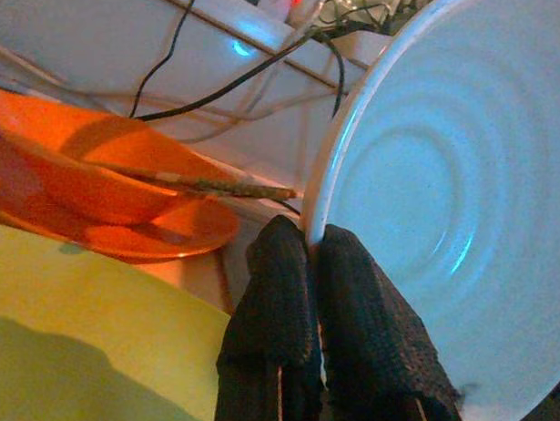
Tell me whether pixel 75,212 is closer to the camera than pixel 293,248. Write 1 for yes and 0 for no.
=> 0
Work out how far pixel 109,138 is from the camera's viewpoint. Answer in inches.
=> 14.5
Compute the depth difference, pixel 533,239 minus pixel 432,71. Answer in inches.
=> 1.6
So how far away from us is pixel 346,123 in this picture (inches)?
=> 3.1
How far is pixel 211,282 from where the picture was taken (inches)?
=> 11.7
